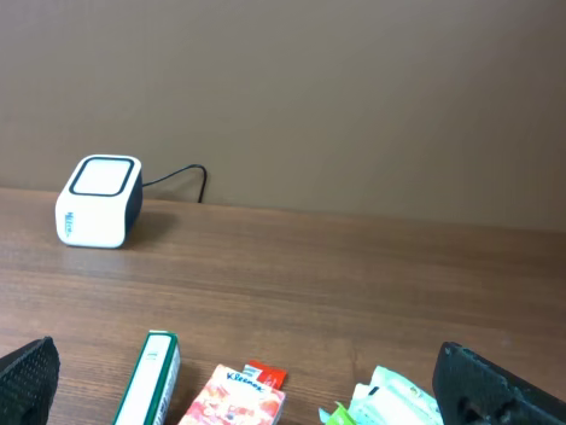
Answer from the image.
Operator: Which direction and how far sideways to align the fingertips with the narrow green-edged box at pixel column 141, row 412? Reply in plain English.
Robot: Laterally, the narrow green-edged box at pixel column 141, row 412 lies away from the gripper tips by 6.8 cm to the left.
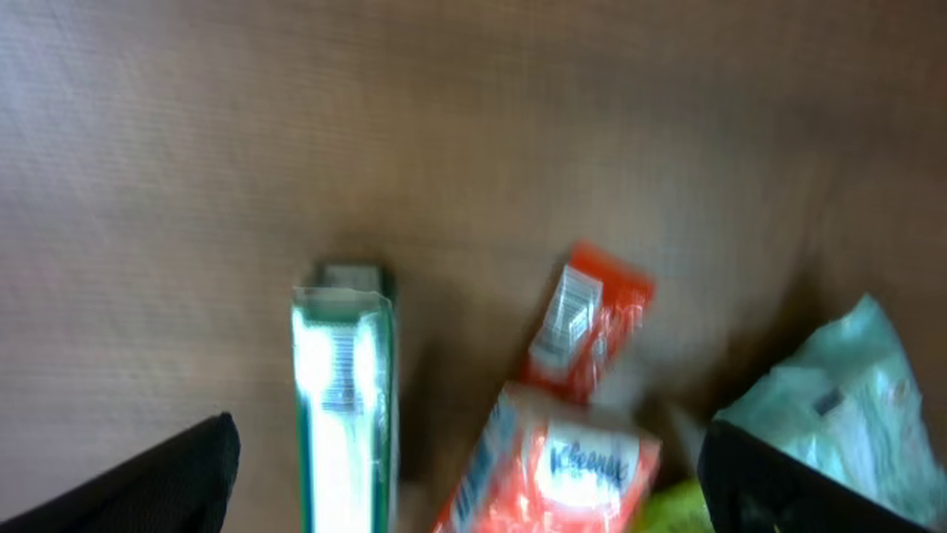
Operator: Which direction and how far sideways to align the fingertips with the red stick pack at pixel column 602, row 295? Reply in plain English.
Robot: Laterally, the red stick pack at pixel column 602, row 295 lies away from the gripper tips by 4.6 cm to the right.
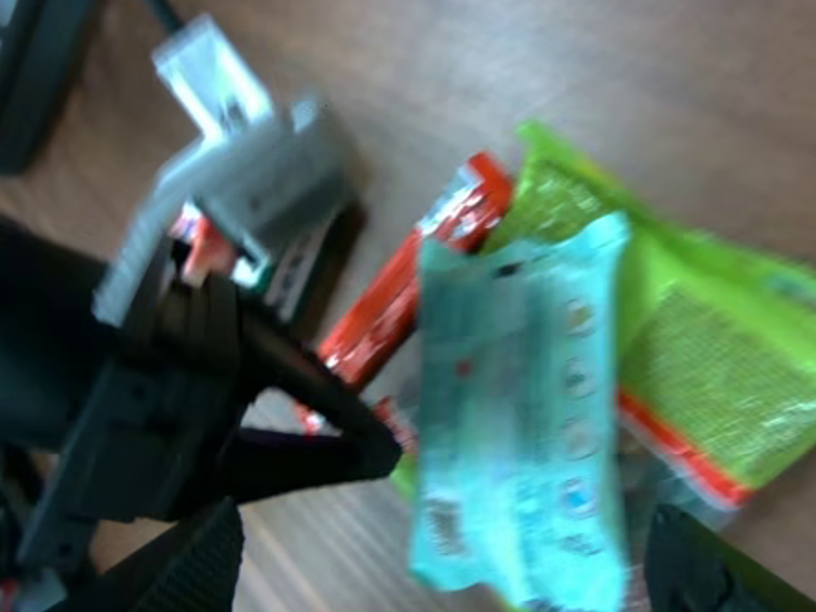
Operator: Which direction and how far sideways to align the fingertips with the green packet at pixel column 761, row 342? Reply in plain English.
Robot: Laterally, the green packet at pixel column 761, row 342 lies away from the gripper tips by 9.8 cm to the right.
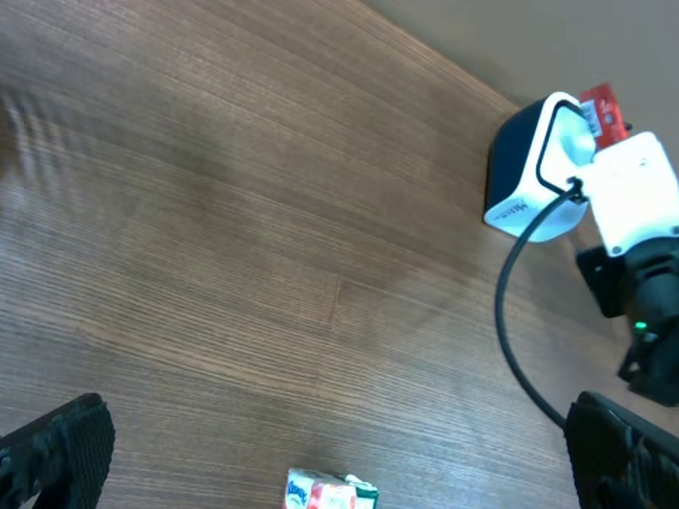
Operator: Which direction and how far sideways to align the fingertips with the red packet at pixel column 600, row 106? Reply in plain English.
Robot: Laterally, the red packet at pixel column 600, row 106 lies away from the gripper tips by 23.4 cm to the right.
